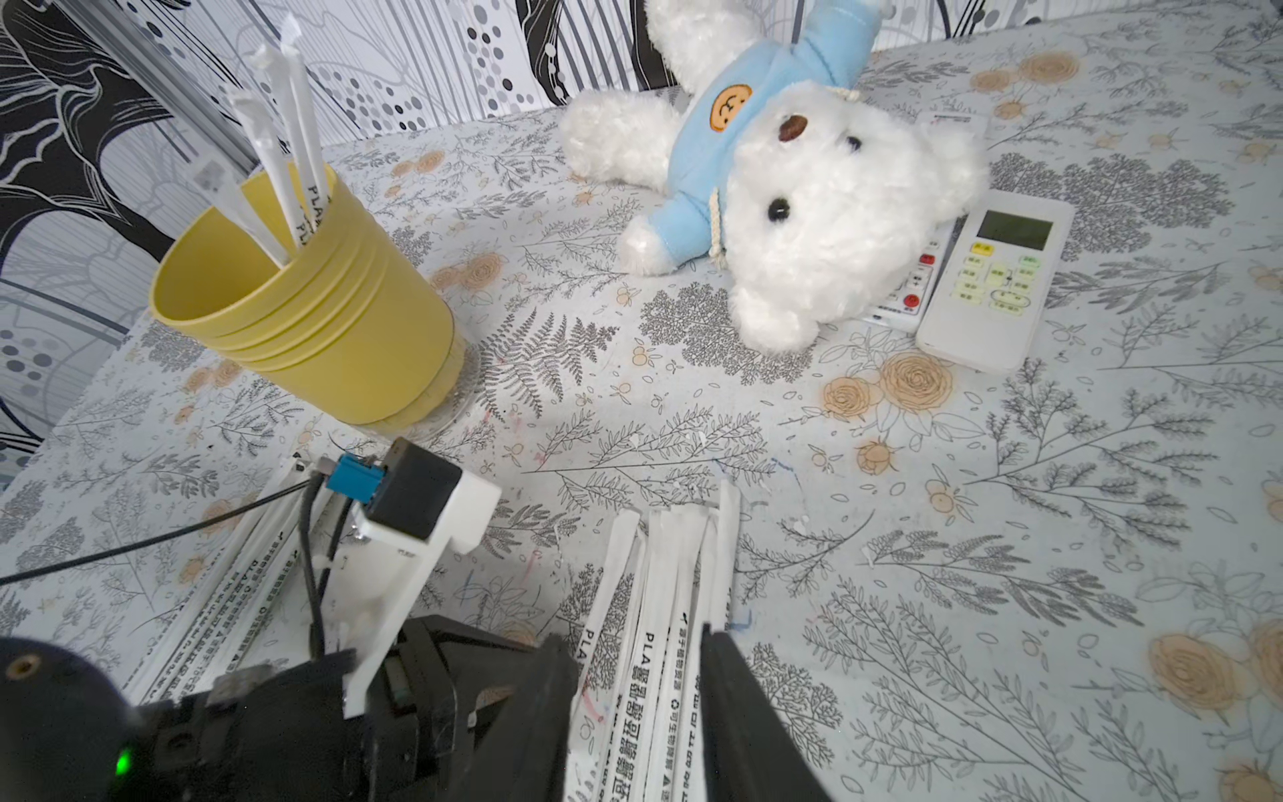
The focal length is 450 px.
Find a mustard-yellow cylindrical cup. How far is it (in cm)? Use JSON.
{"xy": [341, 327], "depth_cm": 25.1}
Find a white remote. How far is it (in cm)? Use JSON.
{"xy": [977, 327], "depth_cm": 26.5}
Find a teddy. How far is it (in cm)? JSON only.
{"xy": [812, 190], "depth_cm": 23.8}
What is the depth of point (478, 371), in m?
0.364
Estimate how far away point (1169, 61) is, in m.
0.339
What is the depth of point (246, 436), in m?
0.407
